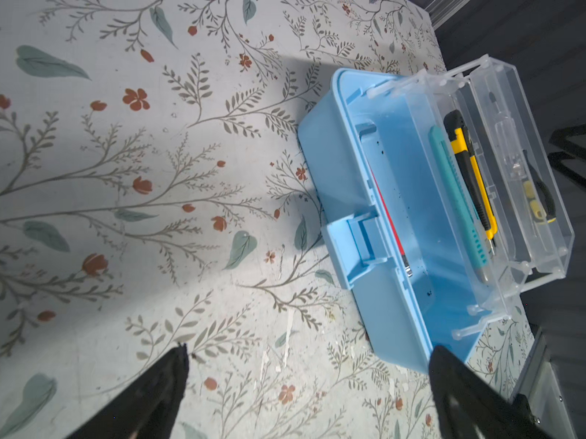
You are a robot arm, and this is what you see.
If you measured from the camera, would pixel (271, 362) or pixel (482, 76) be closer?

pixel (271, 362)

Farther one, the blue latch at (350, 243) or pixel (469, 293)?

pixel (469, 293)

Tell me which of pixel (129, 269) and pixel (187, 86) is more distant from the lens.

pixel (187, 86)

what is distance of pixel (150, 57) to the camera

0.195 m

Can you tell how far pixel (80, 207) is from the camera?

0.156 m

